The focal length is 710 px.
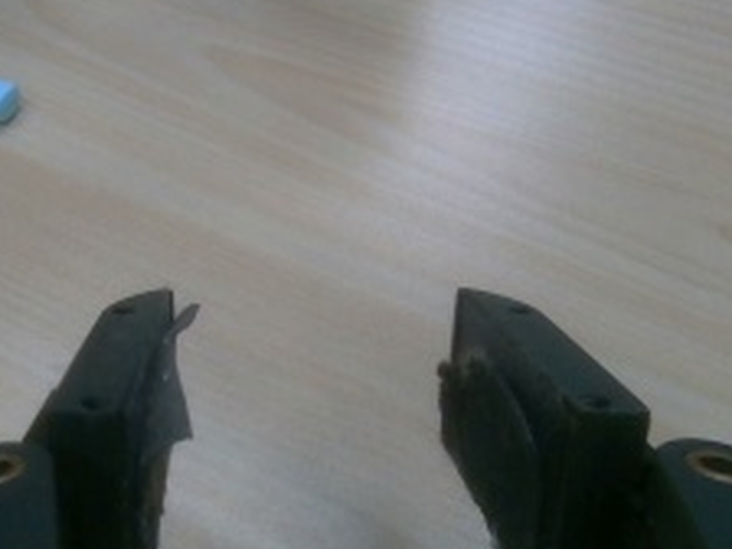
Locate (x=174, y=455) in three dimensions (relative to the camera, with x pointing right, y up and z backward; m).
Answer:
(-0.036, -0.034, -0.129)

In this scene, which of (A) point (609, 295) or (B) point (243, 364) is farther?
(A) point (609, 295)

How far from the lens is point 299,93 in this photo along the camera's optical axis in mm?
203

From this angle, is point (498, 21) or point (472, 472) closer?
point (472, 472)

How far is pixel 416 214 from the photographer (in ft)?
0.586

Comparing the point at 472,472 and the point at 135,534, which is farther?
the point at 472,472

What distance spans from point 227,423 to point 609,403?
80mm

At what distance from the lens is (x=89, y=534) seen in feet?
0.224

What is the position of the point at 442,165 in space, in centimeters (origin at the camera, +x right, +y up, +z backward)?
(1.9, 2.8, -19.2)

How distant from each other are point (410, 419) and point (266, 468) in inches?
1.20

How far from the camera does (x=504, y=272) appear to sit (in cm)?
17.1

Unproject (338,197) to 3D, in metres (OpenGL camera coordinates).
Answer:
(-0.008, 0.019, -0.179)

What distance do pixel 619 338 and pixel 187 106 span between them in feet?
0.405

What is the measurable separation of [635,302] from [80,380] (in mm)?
133

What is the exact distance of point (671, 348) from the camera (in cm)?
16.3

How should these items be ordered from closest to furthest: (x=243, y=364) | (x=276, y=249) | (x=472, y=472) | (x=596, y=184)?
1. (x=472, y=472)
2. (x=243, y=364)
3. (x=276, y=249)
4. (x=596, y=184)

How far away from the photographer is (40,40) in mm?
205

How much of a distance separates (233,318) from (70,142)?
0.236 feet

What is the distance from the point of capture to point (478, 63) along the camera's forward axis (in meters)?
0.223

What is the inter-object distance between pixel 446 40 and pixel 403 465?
14.4cm

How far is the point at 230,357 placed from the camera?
145mm

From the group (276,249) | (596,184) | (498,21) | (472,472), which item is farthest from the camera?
(498,21)

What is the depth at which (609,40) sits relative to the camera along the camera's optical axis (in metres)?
0.239
